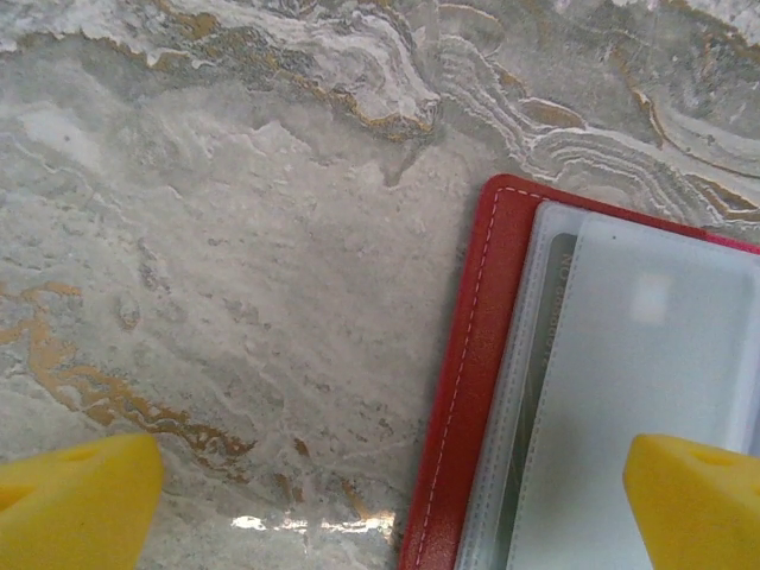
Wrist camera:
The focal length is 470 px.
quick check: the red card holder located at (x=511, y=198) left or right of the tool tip right
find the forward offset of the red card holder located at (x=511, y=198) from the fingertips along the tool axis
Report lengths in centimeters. around 3.9 cm
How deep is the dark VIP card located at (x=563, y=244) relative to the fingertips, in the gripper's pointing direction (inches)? around 1.4 in
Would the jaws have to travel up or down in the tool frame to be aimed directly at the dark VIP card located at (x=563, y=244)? up
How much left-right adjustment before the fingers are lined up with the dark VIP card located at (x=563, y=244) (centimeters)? right: 4.1 cm
